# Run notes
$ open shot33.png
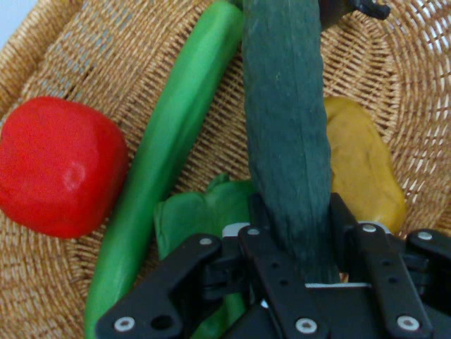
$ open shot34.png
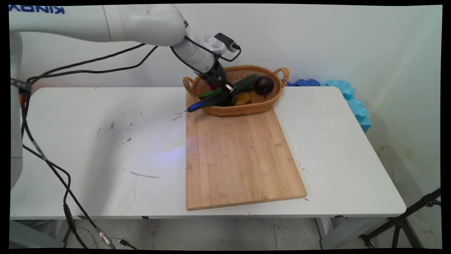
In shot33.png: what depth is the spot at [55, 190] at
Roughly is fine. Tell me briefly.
0.22 m, roughly.
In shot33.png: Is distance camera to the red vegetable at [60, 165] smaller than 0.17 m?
No.
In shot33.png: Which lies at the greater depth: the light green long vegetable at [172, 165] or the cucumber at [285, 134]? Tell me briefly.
The light green long vegetable, by depth.
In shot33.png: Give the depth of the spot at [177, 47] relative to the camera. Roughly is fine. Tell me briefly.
That's 0.31 m.
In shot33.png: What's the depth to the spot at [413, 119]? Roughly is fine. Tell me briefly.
Around 0.29 m.
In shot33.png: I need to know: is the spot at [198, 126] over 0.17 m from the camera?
Yes.
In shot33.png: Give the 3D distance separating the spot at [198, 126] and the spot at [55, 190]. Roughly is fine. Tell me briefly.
About 0.10 m.
